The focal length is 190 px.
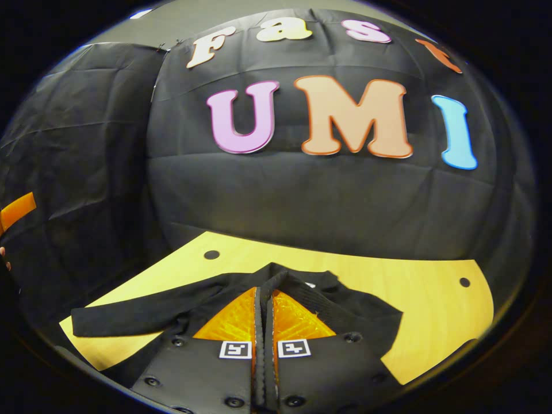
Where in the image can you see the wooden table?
[429,310]

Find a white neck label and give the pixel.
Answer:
(309, 284)

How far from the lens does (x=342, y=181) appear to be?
58.5cm

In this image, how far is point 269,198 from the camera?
686mm

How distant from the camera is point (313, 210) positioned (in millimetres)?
645

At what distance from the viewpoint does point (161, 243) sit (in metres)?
0.987

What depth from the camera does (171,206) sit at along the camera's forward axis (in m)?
0.871

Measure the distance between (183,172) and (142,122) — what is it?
46.7 centimetres

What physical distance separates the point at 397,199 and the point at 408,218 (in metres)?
0.088

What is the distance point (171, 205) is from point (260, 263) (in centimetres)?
61.8

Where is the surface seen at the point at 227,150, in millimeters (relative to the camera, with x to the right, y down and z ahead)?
(-178, -251, 683)

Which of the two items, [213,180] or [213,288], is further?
[213,180]

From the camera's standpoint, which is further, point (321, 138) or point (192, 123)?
point (192, 123)

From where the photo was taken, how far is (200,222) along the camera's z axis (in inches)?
32.48

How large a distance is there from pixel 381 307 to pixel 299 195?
0.468m

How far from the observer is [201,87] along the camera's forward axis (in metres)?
0.626

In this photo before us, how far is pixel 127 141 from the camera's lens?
0.684 meters

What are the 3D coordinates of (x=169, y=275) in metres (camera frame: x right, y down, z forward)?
(-0.314, 0.223, 0.460)

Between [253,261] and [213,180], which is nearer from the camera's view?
[253,261]

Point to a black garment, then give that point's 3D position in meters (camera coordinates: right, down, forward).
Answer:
(355, 313), at (0.171, 0.239, 0.307)
